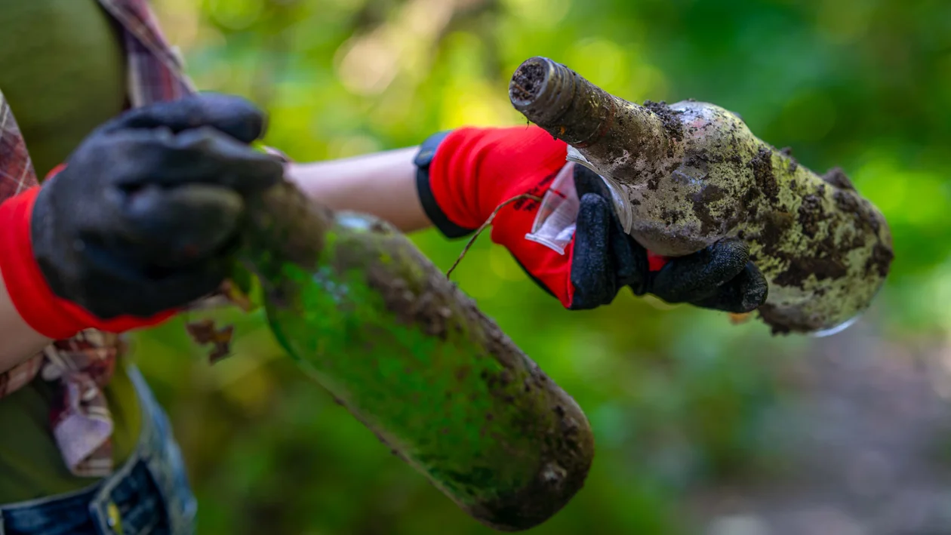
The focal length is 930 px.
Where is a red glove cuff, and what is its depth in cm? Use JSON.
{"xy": [490, 169], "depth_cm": 55.4}
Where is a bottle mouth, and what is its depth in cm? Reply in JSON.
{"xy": [542, 90], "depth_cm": 42.7}
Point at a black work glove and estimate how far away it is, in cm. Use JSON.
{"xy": [151, 206], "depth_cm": 36.6}
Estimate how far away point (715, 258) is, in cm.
48.2
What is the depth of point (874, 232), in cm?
54.7
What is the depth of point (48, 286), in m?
0.41
